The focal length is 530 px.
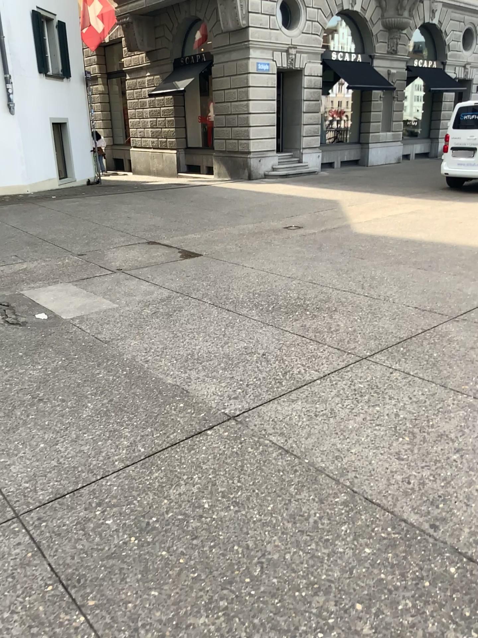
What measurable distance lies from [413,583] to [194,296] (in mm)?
3334

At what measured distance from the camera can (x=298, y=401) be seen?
289 centimetres

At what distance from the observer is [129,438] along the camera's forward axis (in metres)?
2.61

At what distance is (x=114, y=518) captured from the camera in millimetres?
2070

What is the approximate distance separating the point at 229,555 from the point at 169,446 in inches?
30.0

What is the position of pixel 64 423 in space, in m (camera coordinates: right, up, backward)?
(-0.91, -0.58, -2.76)

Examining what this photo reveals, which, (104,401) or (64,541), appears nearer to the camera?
(64,541)

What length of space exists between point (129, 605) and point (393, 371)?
2.04 metres

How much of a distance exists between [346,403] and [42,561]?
5.38 ft

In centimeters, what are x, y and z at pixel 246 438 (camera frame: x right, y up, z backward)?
(4, -62, -257)

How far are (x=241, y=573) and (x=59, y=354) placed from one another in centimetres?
231

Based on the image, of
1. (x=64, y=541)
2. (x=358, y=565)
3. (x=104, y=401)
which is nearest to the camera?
(x=358, y=565)

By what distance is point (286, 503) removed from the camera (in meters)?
2.12

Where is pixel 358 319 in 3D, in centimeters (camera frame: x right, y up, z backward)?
(92, -5, -402)

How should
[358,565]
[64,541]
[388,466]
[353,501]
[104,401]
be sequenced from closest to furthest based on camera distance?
[358,565] < [64,541] < [353,501] < [388,466] < [104,401]

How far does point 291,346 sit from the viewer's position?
11.8ft

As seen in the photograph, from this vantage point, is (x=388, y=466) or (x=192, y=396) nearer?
(x=388, y=466)

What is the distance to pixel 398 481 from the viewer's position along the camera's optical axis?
7.25 ft

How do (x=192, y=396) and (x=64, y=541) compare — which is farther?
(x=192, y=396)

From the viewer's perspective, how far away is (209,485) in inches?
88.3

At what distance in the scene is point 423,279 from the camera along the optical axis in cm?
488

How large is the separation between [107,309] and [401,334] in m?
2.41

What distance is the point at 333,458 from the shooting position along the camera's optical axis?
7.82ft
